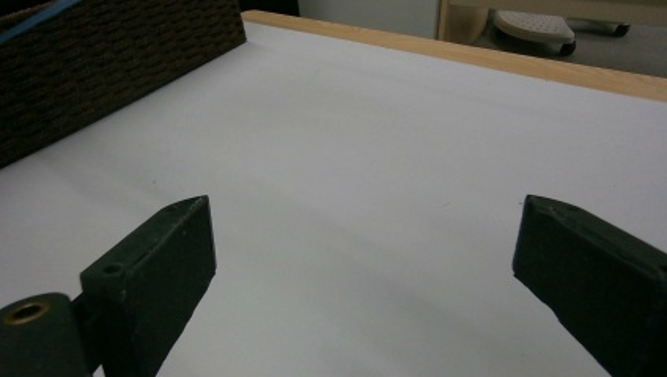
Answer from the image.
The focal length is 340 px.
(1) I want the one farther from the camera, the basket at (101, 63) or the point at (376, 324). Answer in JSON.
Solution: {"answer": "basket at (101, 63)"}
(2) Between the point at (205, 362) and the point at (532, 225), what's closest to the camera? Answer in JSON.
Solution: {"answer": "point at (532, 225)"}
(3) Give me the range from the camera to the point at (532, 319). (in cm) Answer in JSON.
Solution: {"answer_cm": 19.1}
(4) Give the depth of the point at (641, 148) relative to the camera. (in cm) Answer in JSON.
Solution: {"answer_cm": 27.6}
(5) Tell me how far into the scene the point at (235, 193) sits, measured from the camera. (in cm) Answer in JSON.
Solution: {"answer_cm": 29.5}
